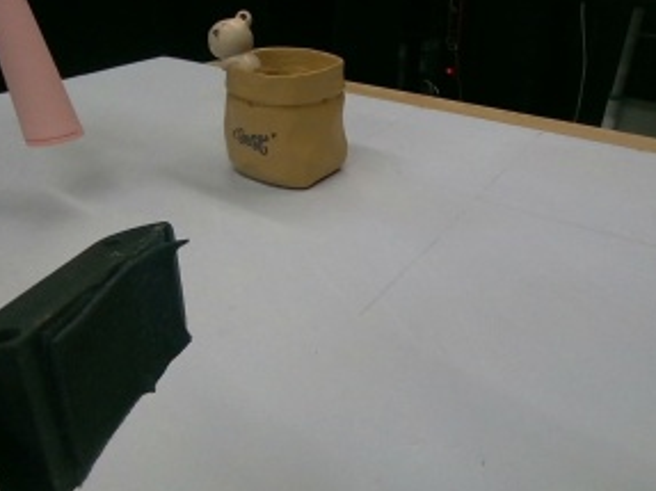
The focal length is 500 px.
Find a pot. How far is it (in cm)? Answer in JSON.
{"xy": [284, 117], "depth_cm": 30.4}
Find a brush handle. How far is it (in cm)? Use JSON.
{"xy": [12, 44], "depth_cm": 27.0}
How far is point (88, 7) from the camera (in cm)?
100.9
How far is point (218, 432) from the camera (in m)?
0.172
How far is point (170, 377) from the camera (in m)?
0.192
